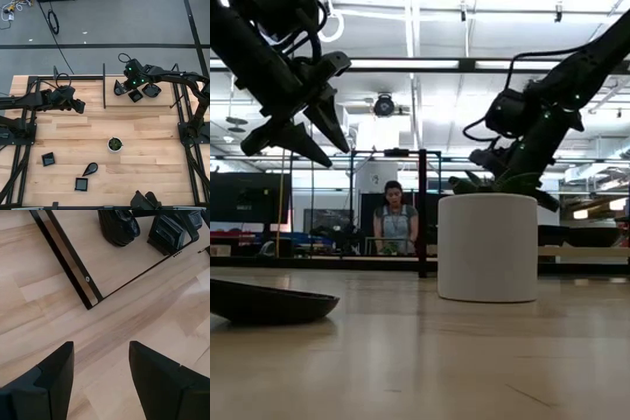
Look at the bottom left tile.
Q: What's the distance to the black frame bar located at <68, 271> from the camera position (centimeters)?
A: 30.2 cm.
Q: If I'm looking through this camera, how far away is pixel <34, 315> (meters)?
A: 0.252 m.
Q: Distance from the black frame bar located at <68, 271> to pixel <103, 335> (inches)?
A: 4.5 in.
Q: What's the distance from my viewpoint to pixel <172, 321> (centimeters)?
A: 39.3 cm.
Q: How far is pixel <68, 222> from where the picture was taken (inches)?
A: 10.8 in.
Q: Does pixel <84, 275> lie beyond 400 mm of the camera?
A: No.
